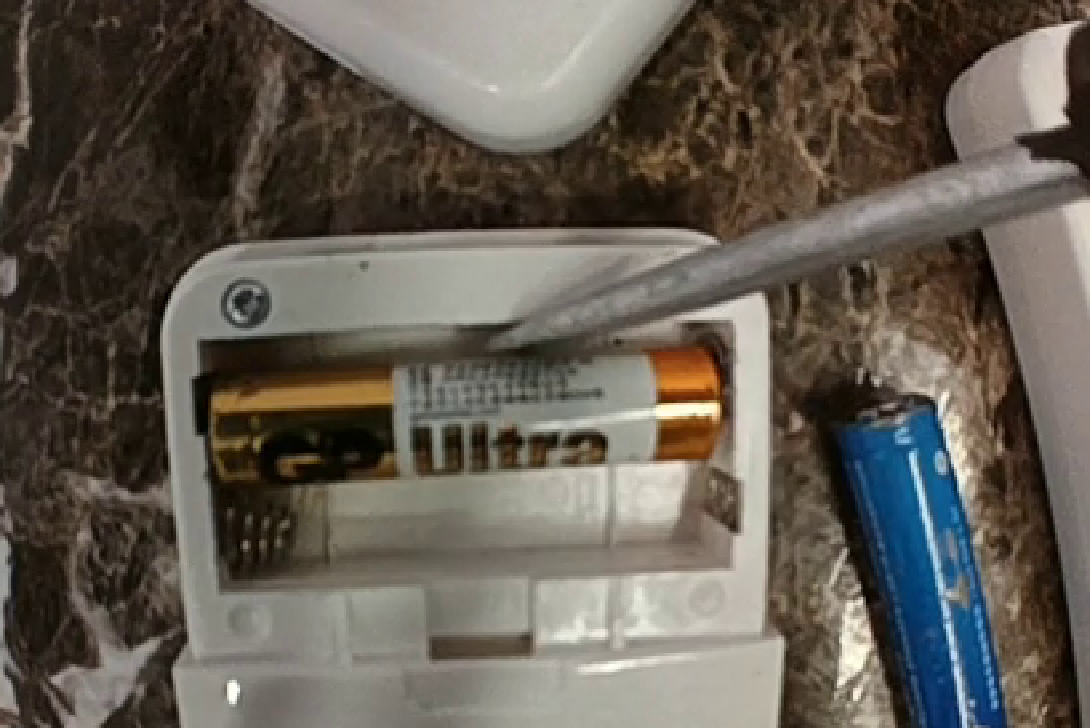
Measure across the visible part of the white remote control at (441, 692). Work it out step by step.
Physical span ≈ 5.3 cm
Edges: (181, 704), (782, 677)
Apparent span = √((782 - 181)² + (704 - 677)²) = 602 px
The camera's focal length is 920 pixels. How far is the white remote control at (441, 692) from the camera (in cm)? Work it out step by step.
Distance = focal length · physical span / apparent span = 920 · 5.3 / 602 = 8.1 cm
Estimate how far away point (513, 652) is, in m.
0.077
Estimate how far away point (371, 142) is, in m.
0.087
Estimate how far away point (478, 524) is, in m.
0.080
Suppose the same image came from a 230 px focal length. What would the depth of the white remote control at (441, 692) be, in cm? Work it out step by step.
Distance = focal length · physical span / apparent span = 230 · 5.3 / 602 = 2.0 cm
